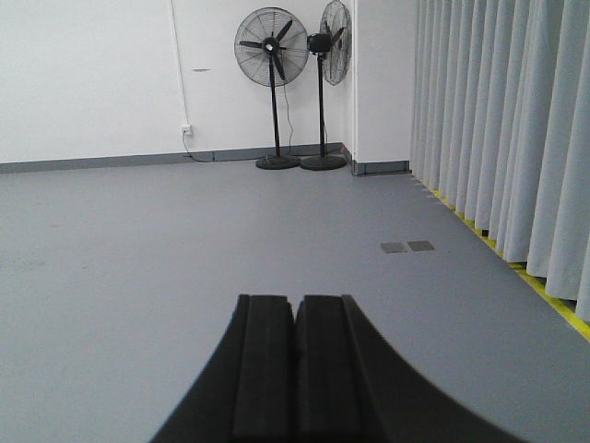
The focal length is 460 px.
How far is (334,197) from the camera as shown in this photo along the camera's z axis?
3041 mm

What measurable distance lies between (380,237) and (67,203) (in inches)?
87.57

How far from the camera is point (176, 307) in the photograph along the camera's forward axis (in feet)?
6.135

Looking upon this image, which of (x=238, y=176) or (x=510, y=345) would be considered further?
(x=238, y=176)

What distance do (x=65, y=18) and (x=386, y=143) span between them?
2.780 m

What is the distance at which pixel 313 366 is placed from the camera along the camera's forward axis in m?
0.099

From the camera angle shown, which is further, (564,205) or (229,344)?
(564,205)

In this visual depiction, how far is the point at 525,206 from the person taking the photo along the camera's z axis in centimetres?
188.6

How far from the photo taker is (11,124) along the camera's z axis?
4.037 meters

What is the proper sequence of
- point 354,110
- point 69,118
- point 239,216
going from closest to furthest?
point 239,216, point 354,110, point 69,118

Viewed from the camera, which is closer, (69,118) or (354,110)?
(354,110)

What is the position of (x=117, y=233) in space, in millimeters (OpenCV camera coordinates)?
(-1049, 157, 2674)

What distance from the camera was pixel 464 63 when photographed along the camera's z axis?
94.59 inches

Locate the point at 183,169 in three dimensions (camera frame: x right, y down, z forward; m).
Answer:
(-0.980, -0.315, 3.936)

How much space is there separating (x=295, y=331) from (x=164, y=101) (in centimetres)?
416.4

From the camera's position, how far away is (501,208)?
2.098 metres

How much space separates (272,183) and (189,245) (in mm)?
1122

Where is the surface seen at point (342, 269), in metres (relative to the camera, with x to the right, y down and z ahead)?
(0.204, 0.290, 2.107)

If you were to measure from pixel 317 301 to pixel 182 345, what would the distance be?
1625 millimetres

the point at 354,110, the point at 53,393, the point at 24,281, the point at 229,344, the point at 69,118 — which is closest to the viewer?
the point at 229,344

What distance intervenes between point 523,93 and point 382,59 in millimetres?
1509

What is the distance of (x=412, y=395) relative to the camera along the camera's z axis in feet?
0.289

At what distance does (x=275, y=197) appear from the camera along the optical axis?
10.263ft
